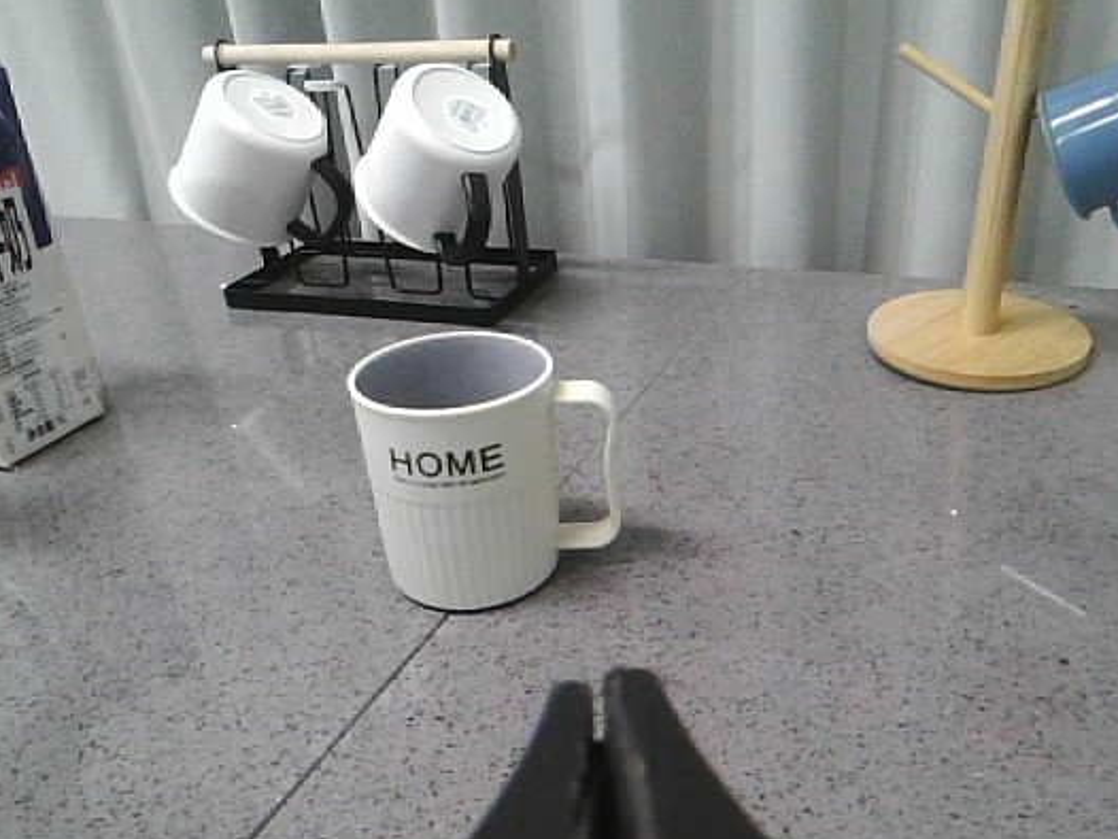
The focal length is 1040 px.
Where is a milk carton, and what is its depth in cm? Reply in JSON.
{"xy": [5, 374], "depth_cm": 56.5}
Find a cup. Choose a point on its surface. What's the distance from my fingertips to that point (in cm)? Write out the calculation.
Where the fingertips would meet: pixel (613, 755), depth ≈ 11.7 cm
Cup: pixel (492, 459), depth ≈ 40.4 cm
Ahead = object depth - fingertip depth = 40.4 - 11.7 = 28.7 cm
Right of the fingertips ≈ -4.0 cm
Down from the fingertips ≈ -3.5 cm
Straight-line distance = √(ahead² + right² + down²) = √(28.7² + (-4.0)² + (-3.5)²) = 29.2 cm
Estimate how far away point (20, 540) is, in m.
0.51
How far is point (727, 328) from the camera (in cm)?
69.7
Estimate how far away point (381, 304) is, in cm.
74.3
